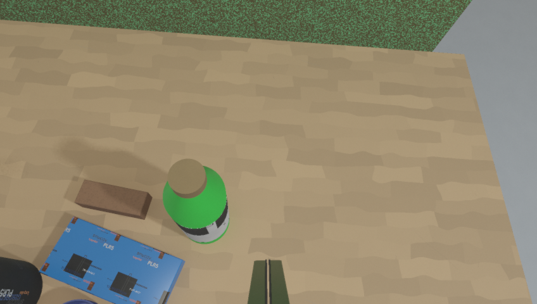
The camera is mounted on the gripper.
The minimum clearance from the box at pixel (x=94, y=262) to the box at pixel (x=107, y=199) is 1.5 cm.
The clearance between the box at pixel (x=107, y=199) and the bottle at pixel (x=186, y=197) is 4.4 cm.
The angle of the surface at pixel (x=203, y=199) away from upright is 26°.
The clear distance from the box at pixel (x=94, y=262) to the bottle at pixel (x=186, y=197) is 2.4 cm.
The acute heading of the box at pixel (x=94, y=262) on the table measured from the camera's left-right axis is 20°.
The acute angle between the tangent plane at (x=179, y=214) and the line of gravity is 26°.
